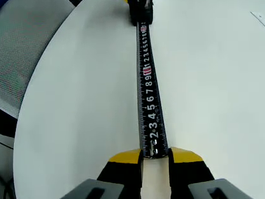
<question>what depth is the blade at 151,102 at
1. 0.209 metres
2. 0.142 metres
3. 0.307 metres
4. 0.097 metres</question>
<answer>2. 0.142 metres</answer>
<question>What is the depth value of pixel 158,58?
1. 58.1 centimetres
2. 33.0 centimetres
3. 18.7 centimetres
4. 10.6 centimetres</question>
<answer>3. 18.7 centimetres</answer>
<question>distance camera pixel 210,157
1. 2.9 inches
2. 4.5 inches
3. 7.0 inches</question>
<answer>2. 4.5 inches</answer>
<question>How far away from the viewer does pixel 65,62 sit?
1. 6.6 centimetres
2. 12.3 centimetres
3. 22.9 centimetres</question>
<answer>3. 22.9 centimetres</answer>
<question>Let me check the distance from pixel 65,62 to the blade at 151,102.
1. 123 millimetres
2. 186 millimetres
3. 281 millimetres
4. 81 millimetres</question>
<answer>2. 186 millimetres</answer>
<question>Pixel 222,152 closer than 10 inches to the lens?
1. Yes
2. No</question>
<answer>1. Yes</answer>
